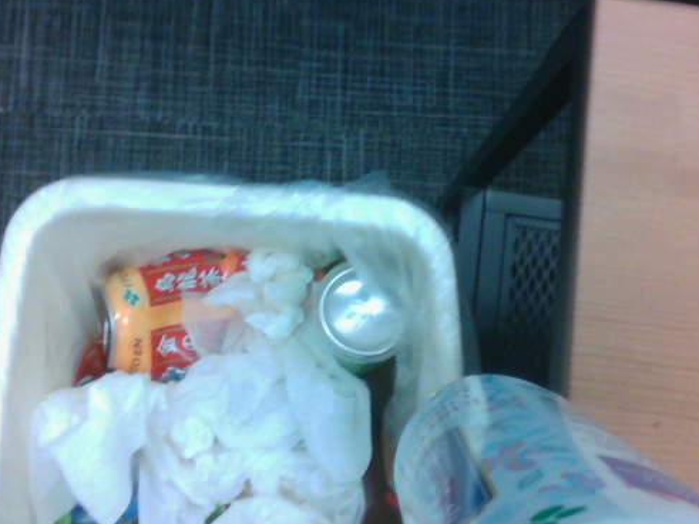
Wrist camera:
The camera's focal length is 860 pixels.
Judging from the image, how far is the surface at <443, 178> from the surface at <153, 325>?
0.396 m.
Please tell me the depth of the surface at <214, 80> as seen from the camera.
0.840 m.
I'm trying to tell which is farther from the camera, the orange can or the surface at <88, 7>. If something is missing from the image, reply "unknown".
The surface at <88, 7>.
